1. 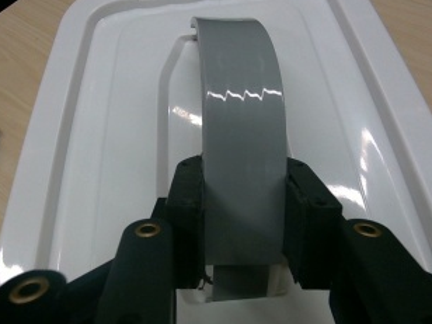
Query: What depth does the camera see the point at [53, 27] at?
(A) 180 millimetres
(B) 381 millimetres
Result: (B)
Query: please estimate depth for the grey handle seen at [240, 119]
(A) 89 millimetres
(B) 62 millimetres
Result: (A)
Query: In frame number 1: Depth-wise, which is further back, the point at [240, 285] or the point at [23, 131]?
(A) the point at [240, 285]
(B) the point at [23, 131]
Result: (B)
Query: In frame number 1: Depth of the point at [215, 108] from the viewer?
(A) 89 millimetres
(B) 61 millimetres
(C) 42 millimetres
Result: (A)
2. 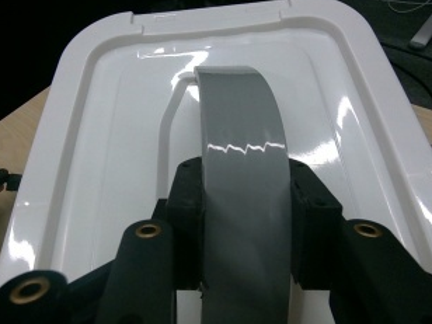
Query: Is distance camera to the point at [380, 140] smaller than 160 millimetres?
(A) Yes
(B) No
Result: (A)
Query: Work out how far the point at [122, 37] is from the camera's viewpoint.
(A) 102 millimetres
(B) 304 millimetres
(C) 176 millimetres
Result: (C)
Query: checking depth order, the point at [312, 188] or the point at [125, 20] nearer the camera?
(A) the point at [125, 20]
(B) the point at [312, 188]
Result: (B)
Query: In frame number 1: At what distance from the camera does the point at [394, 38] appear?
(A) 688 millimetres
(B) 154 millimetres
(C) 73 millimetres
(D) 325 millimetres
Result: (D)
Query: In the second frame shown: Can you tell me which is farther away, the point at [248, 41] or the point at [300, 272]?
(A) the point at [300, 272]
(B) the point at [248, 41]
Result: (B)
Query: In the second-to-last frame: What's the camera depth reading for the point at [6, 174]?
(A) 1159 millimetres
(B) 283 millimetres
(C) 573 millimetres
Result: (B)
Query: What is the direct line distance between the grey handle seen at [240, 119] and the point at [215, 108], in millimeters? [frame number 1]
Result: 8 millimetres
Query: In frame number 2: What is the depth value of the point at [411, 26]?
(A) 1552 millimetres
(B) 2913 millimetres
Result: (A)
